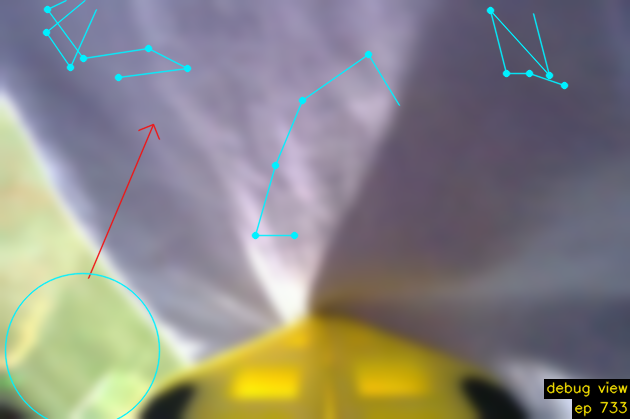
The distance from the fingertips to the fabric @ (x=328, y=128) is 5 cm.
